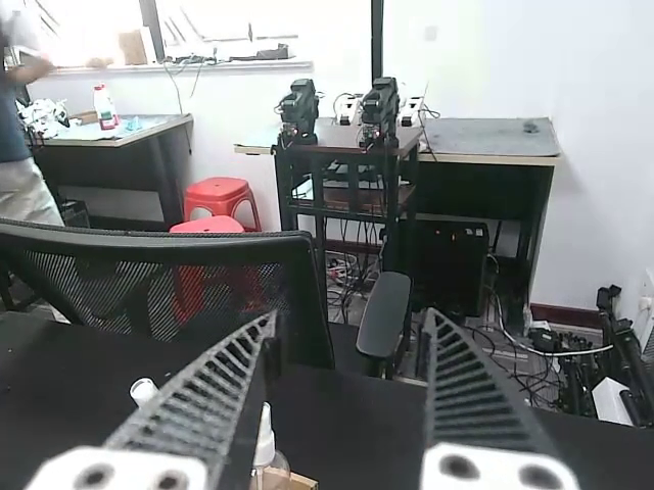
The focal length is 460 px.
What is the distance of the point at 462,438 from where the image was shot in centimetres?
8.4

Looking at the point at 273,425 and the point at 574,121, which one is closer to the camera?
the point at 273,425

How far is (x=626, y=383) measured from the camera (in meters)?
1.125

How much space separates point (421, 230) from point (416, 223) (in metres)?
0.031

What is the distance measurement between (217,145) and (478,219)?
1.240 meters

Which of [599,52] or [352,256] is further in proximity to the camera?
[352,256]

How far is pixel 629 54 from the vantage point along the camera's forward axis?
1385 mm

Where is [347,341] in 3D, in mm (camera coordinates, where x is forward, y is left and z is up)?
(882, -53, -196)

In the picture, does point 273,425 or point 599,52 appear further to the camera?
point 599,52

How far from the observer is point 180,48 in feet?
6.917

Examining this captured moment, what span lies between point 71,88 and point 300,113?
174.9cm

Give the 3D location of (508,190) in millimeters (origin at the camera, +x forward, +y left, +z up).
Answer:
(1602, -650, 169)

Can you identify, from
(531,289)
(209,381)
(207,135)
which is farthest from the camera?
(207,135)

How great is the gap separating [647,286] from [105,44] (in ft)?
7.913

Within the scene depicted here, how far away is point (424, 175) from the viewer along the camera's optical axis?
1.644 m

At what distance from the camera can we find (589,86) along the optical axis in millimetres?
1463

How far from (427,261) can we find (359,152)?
67.9 centimetres

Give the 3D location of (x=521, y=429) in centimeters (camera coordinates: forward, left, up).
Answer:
(8.6, -3.7, -3.5)

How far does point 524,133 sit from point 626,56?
1.184 feet

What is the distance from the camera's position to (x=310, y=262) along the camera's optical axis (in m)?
0.486

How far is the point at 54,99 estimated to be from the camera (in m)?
2.416

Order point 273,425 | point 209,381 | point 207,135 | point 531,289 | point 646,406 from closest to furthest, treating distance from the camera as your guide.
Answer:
point 209,381 < point 273,425 < point 646,406 < point 531,289 < point 207,135

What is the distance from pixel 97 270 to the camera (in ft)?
1.777
